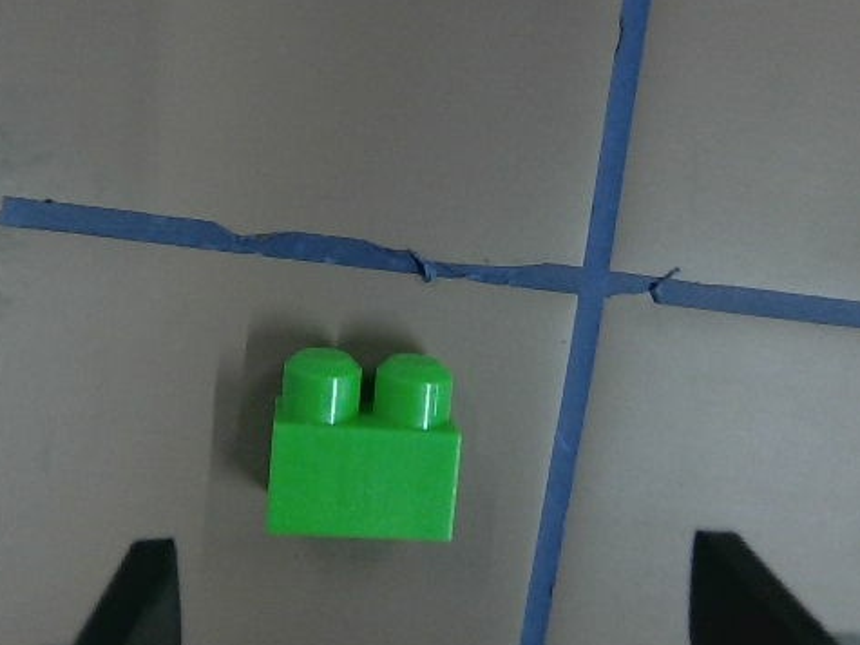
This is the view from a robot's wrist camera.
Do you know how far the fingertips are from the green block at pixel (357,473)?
~12.0 cm.

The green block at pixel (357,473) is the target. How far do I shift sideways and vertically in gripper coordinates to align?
Left: 1.6 cm, down: 2.6 cm.

